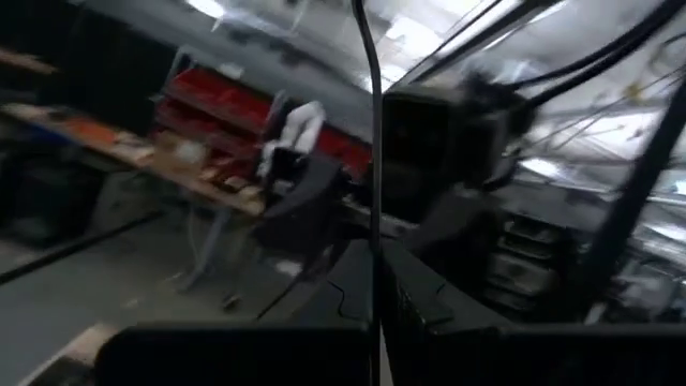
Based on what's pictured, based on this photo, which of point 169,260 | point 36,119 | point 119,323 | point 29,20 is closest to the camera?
point 119,323

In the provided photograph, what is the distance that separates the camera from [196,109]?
4.218 meters

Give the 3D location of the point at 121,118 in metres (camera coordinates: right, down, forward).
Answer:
(-2.602, -0.903, 3.998)

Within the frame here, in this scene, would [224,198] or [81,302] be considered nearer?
[81,302]

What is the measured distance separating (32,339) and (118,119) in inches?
119.32

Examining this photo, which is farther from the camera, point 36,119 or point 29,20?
point 29,20

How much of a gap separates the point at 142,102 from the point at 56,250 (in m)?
2.304

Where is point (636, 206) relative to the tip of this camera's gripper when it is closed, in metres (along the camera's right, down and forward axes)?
(0.442, -0.003, 0.424)

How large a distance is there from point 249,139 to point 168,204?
1.214m

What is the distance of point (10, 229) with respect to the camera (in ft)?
7.669

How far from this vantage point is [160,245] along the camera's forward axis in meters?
3.130

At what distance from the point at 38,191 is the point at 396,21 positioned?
3.811 meters

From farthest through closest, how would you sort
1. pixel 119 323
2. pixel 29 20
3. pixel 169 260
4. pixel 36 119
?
pixel 29 20
pixel 169 260
pixel 36 119
pixel 119 323

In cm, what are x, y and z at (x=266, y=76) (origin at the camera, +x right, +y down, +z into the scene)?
(-104.2, -157.4, 456.1)

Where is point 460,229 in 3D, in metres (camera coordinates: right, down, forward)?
(0.052, 0.015, 0.158)

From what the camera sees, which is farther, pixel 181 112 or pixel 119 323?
pixel 181 112

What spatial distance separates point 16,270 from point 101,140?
0.977 meters

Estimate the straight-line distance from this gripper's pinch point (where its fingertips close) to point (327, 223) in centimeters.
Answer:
8.0

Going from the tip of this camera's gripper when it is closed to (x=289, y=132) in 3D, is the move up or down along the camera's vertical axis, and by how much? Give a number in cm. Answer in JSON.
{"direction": "up", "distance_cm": 48.7}

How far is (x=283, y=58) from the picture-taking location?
456.3 cm

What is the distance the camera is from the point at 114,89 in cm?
398.2

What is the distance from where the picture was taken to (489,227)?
0.169 meters

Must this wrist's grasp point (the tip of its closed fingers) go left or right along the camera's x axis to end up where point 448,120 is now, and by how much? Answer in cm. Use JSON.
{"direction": "right", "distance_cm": 5.2}

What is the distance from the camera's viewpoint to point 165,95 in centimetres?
416.1

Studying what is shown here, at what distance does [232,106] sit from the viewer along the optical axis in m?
4.323

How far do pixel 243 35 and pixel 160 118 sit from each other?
149.5 centimetres

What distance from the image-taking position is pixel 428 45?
4054mm
